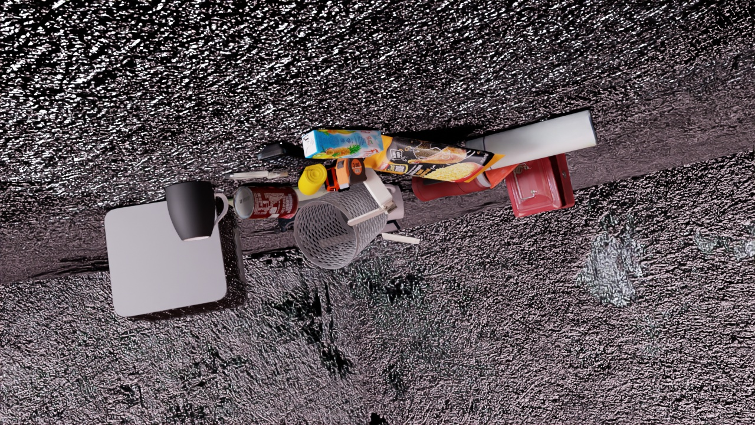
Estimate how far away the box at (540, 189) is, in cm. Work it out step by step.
Edges: (508, 193), (570, 179)
Actual span across the view ≈ 14.7 cm
Apparent span = √((570 − 508)² + (193 − 179)²) = 64 px
Focal length ≈ 540 px
Distance from the camera = focal length × actual span / apparent span = 540 × 14.7 / 64 = 124.0 cm
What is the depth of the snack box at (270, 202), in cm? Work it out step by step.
Edges: (233, 201), (298, 201)
Actual span across the view ≈ 13.7 cm
Apparent span = 298 − 233 = 65 px
Distance from the camera = focal length × actual span / apparent span = 540 × 13.7 / 65 = 113.8 cm
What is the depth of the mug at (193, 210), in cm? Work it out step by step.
Edges: (167, 206), (228, 206)
Actual span across the view ≈ 11.7 cm
Apparent span = 228 − 167 = 61 px
Distance from the camera = focal length × actual span / apparent span = 540 × 11.7 / 61 = 103.6 cm
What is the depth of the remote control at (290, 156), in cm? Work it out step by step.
Edges: (257, 154), (324, 160)
Actual span across the view ≈ 10.9 cm
Apparent span = √((324 − 257)² + (160 − 154)²) = 67 px
Distance from the camera = focal length × actual span / apparent span = 540 × 10.9 / 67 = 87.9 cm
